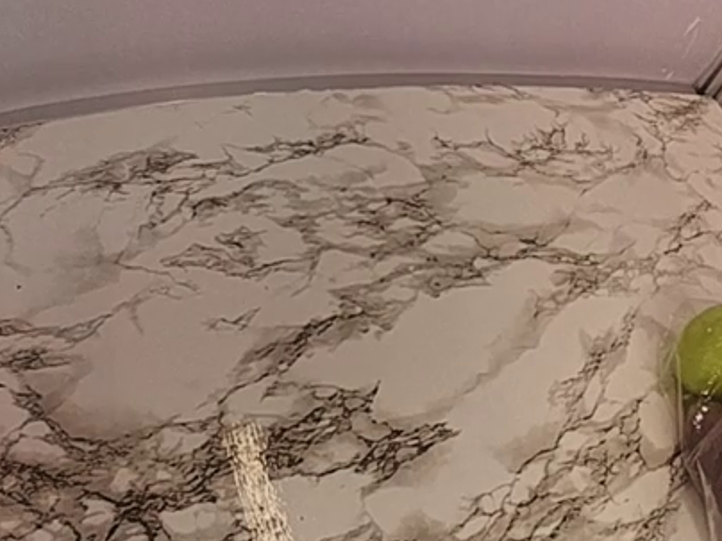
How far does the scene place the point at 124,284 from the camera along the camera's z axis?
0.38 meters

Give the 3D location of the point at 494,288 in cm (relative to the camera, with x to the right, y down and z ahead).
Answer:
(9.7, 1.3, 43.3)

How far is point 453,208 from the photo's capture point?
0.47 metres

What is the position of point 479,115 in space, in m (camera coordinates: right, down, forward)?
(0.110, -0.147, 0.550)

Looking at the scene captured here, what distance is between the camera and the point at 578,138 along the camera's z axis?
56.5cm

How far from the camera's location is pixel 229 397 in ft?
1.14

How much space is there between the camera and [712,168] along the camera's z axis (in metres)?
0.60

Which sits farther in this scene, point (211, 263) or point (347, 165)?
point (347, 165)

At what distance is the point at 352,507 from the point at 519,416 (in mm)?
127

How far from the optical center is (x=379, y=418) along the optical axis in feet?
1.18

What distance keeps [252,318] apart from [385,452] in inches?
4.64

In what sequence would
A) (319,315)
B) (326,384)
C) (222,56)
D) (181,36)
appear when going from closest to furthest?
(326,384) → (319,315) → (181,36) → (222,56)

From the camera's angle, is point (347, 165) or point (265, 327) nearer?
point (265, 327)

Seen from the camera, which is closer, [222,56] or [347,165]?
[347,165]

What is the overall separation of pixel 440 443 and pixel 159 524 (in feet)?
0.57

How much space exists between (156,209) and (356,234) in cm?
14.6

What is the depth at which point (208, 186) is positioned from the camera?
0.43 m

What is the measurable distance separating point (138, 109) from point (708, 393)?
0.50 metres

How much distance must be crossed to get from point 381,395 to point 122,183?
242 mm

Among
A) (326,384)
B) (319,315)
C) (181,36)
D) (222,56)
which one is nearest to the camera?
(326,384)

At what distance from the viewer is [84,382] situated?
333 millimetres

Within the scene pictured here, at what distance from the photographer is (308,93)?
51.5 centimetres

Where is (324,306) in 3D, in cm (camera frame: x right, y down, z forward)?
(-2.4, 2.3, 39.6)
